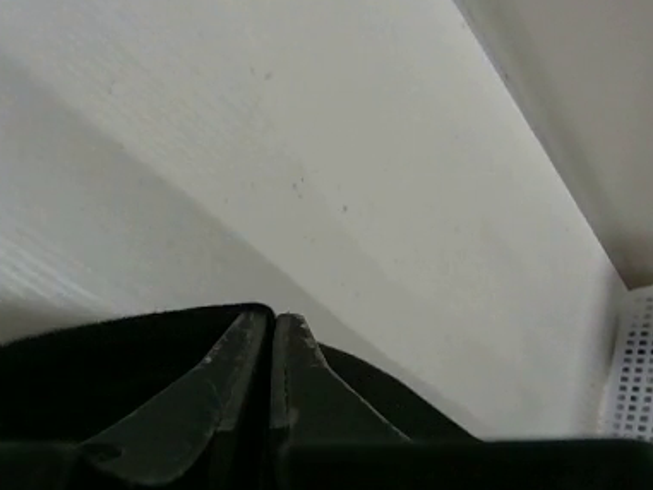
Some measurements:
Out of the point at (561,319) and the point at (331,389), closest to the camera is the point at (331,389).
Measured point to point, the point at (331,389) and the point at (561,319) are 60 cm apart.
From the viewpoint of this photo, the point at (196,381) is 10 cm away.
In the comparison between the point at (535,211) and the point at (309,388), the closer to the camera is the point at (309,388).
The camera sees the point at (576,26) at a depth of 52 cm.
